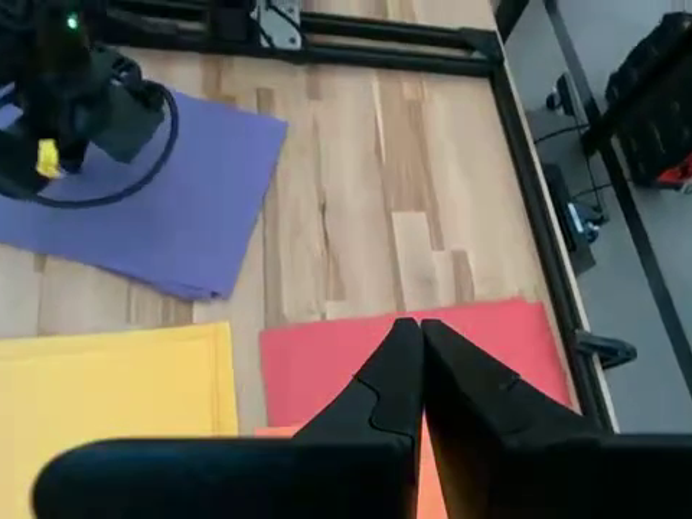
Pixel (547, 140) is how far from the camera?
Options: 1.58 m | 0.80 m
1.58 m
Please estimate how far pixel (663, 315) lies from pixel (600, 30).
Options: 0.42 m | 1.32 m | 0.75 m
1.32 m
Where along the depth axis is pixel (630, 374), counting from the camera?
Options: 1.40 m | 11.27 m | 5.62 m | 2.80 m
1.40 m
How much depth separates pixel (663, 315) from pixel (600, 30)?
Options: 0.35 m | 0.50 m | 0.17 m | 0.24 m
0.50 m
